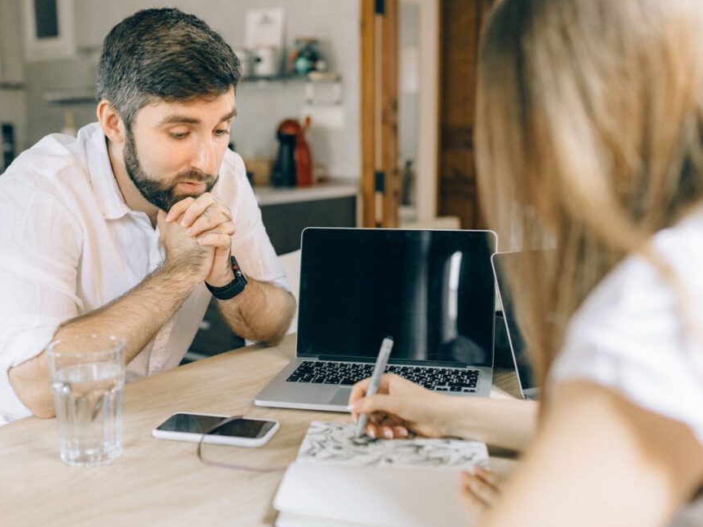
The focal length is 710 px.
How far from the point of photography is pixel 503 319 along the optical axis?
4.22 feet

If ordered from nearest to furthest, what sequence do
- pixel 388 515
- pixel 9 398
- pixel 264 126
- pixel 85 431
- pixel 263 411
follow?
pixel 388 515, pixel 85 431, pixel 263 411, pixel 9 398, pixel 264 126

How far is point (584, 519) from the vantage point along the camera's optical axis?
0.49m

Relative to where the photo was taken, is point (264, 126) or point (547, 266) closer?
point (547, 266)

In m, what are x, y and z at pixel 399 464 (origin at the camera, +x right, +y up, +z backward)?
(0.06, -0.24, -0.86)

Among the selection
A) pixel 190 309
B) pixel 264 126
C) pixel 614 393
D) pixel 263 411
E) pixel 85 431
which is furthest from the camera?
pixel 264 126

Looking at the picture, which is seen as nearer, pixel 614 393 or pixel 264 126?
pixel 614 393

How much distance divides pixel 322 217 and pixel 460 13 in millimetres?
2157

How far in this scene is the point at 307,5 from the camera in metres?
3.46

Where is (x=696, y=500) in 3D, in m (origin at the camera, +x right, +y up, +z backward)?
(0.29, -0.20, -0.62)

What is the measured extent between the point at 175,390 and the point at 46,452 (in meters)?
0.26

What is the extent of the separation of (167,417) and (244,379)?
21cm

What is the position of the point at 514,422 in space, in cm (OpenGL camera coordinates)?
(21, -21, -94)

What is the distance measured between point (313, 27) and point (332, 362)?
2.55m

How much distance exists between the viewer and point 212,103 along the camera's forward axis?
136 cm

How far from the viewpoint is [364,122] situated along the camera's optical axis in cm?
340

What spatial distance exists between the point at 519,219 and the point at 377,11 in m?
2.89

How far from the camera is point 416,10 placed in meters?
4.30

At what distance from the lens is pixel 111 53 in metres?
1.38

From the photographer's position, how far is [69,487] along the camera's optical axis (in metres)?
0.83

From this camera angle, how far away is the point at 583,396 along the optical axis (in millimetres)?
492

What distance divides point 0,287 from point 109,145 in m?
0.41

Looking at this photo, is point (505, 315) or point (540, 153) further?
point (505, 315)
